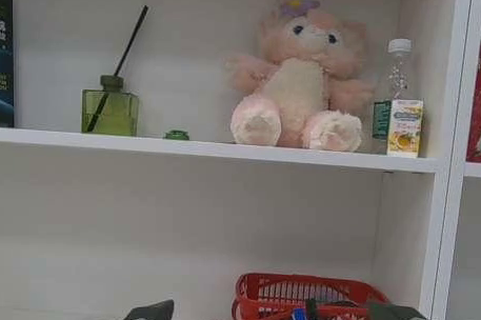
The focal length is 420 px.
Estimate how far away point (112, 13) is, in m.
0.754
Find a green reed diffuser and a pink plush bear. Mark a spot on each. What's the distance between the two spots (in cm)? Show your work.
Green reed diffuser: pixel (108, 107), depth ≈ 73.5 cm
Pink plush bear: pixel (305, 101), depth ≈ 63.8 cm
Difference in the image plane ≈ 33.6 cm
Depth difference = 73.5 − 63.8 = 9.7 cm
Total distance = √(difference in the image plane² + depth difference²) = √(33.6² + 9.7²) = 35.0 cm
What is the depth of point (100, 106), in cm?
73.6
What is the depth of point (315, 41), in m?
0.657
